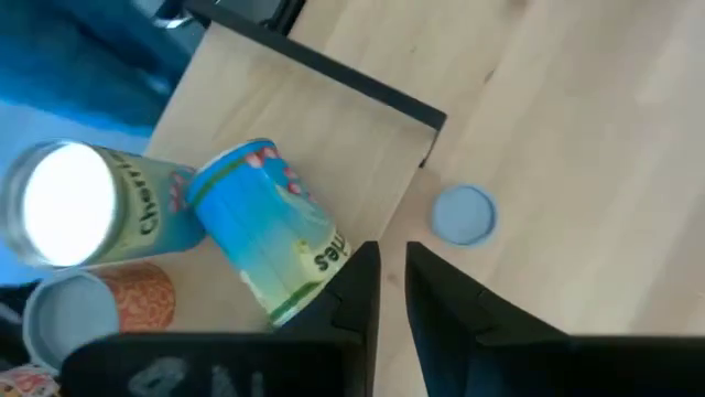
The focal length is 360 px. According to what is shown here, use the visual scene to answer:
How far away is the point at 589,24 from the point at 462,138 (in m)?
0.181

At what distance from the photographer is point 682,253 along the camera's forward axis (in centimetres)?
35.7

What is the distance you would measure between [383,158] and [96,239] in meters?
0.175

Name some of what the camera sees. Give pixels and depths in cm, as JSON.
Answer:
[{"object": "blue can", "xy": [270, 234], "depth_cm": 19.6}]

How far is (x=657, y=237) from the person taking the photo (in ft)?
1.183

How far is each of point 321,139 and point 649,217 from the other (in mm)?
350

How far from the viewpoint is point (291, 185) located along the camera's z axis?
0.206m

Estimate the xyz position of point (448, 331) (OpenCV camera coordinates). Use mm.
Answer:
(19, 25, 68)

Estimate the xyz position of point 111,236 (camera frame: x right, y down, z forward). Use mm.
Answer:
(-119, 19, 177)

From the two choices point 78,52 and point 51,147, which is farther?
point 78,52

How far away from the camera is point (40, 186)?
180mm

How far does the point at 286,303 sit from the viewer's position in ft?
0.623

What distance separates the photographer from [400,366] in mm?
389

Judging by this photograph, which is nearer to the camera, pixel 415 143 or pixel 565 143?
pixel 415 143

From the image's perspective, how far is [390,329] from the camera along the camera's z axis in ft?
1.287

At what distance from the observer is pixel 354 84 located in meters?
0.223

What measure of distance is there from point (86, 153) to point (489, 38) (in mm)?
390

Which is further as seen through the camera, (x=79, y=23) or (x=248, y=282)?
(x=79, y=23)
